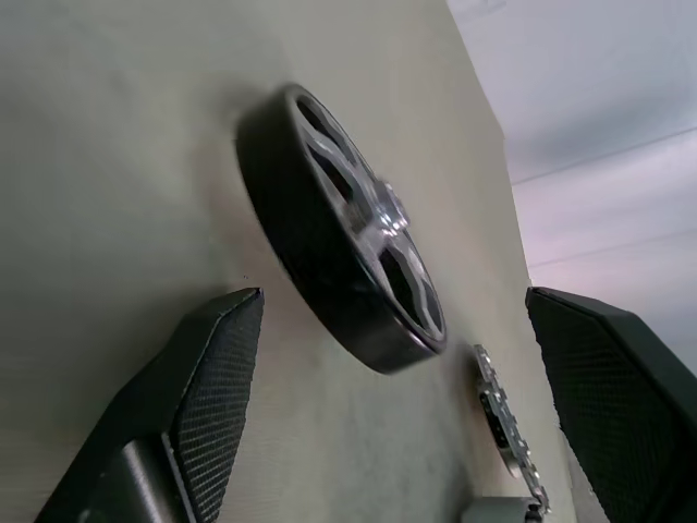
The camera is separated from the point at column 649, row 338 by 70 mm.
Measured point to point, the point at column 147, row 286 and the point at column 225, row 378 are 26 mm apart.
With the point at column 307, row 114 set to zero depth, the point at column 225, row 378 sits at -20 mm.
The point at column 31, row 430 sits 64 mm from the camera.
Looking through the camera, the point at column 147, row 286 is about 86 mm away.
